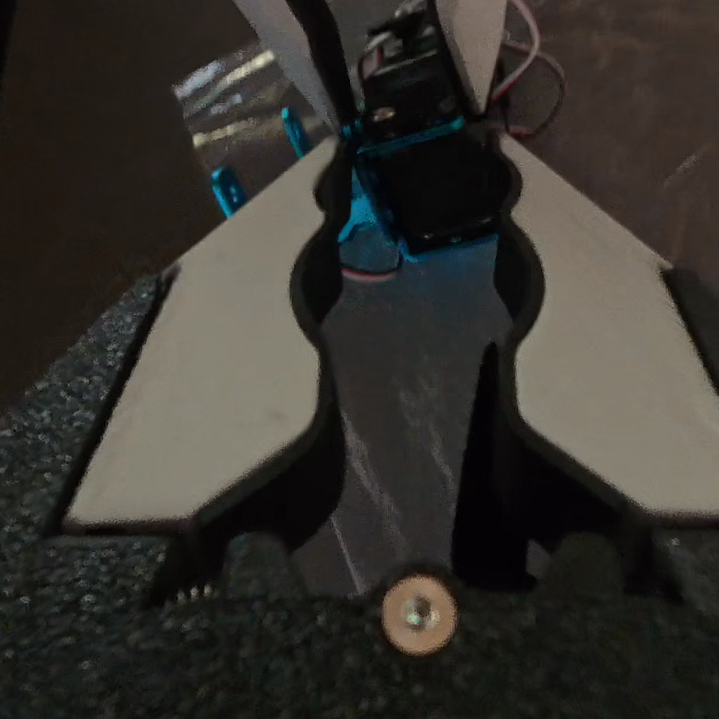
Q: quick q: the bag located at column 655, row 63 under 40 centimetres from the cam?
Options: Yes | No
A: Yes
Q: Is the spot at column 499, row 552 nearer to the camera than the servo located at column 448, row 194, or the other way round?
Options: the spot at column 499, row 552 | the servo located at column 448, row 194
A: the servo located at column 448, row 194
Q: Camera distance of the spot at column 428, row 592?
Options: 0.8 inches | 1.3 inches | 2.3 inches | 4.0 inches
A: 2.3 inches
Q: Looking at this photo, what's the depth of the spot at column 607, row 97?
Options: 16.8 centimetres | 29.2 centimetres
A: 16.8 centimetres
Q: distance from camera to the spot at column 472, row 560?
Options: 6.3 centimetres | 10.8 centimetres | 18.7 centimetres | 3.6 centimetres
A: 18.7 centimetres
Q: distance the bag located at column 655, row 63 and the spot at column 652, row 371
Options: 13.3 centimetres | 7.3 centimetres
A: 13.3 centimetres
